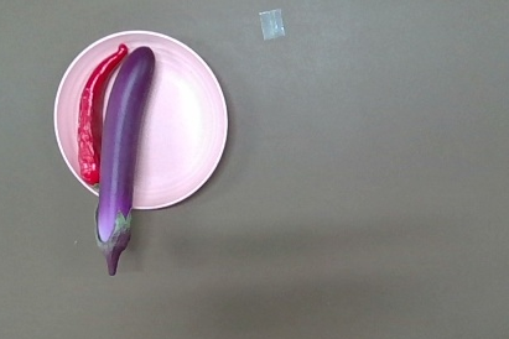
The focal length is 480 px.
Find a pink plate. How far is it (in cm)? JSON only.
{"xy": [183, 129], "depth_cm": 55.3}
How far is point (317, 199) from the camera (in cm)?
55.9
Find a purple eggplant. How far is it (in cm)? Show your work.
Location: (129, 94)
Endpoints: (105, 258), (135, 50)
Span in the image = √((135 − 105)² + (258 − 50)²) = 210 px
Physical span ≈ 22.9 cm
Distance from the camera = focal length × physical span ÷ span in the image = 480 × 22.9 ÷ 210 = 52.3 cm
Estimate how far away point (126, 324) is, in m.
0.601
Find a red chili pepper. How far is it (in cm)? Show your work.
Location: (91, 109)
Endpoints: (81, 175), (108, 57)
Span in the image = √((108 − 81)² + (175 − 57)²) = 121 px
Physical span ≈ 13.7 cm
Distance from the camera = focal length × physical span ÷ span in the image = 480 × 13.7 ÷ 121 = 54.3 cm
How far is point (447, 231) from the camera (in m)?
0.554
